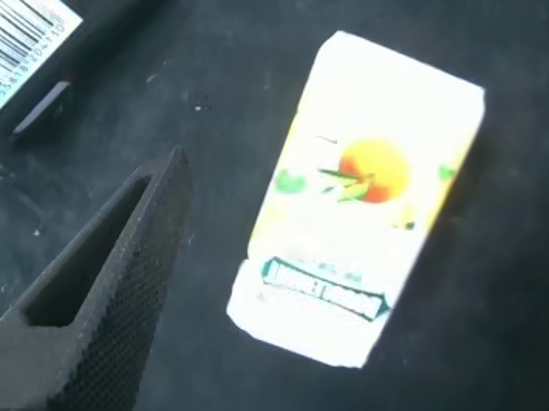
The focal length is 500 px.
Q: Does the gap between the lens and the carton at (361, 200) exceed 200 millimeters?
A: No.
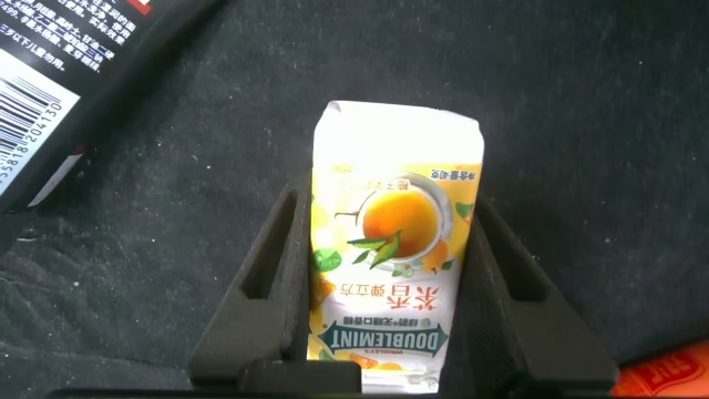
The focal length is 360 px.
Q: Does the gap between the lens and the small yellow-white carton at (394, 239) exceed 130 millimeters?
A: No.
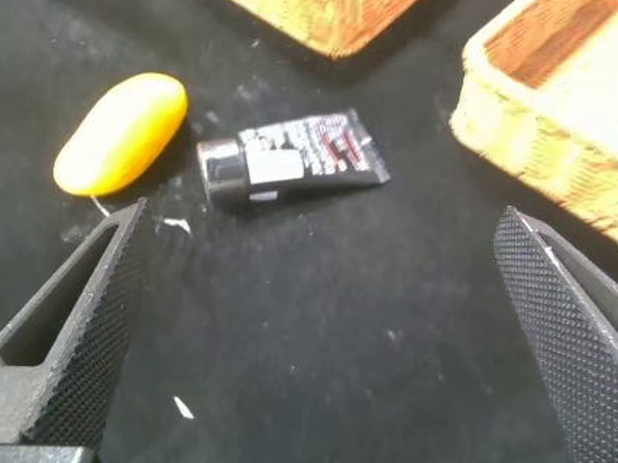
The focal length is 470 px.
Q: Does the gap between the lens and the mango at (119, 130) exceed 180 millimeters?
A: Yes.
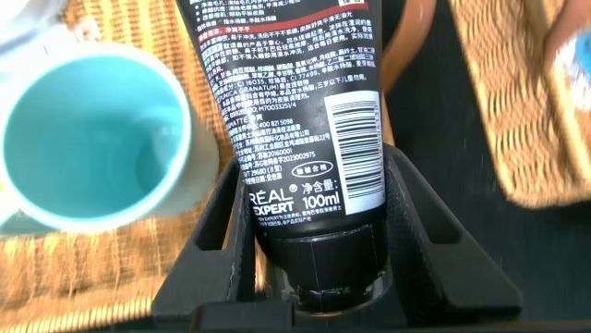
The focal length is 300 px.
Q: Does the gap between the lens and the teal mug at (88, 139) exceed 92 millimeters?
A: Yes.
